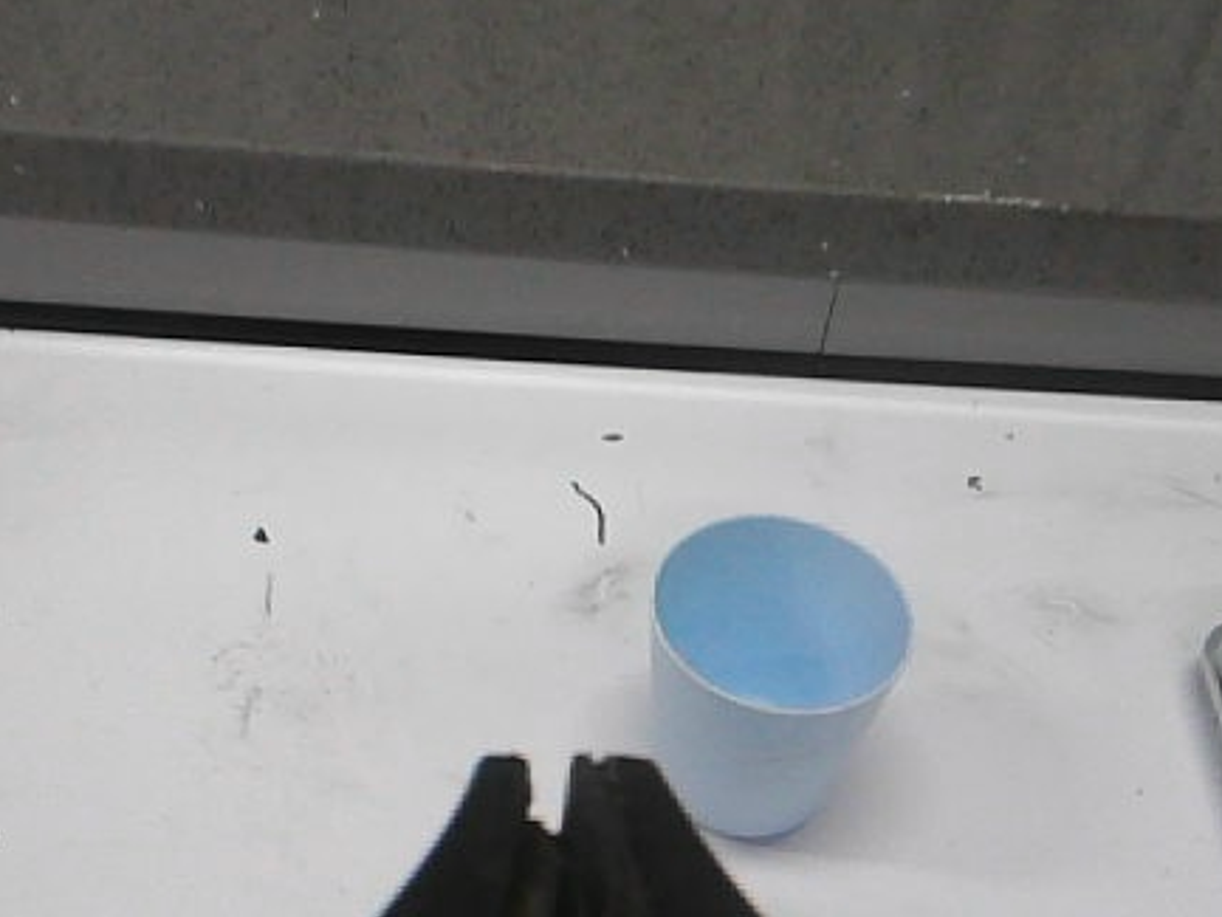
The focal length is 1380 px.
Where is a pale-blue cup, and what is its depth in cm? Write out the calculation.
Pixel: (783, 619)
Edges: (781, 517), (781, 830)
Apparent span = 830 − 517 = 313 px
Actual span ≈ 9.7 cm
Depth = focal length × actual span ÷ apparent span = 1380 × 9.7 ÷ 313 = 42.8 cm
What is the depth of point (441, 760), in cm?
45.4
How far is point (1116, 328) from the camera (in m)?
0.59
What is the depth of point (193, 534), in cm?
51.7
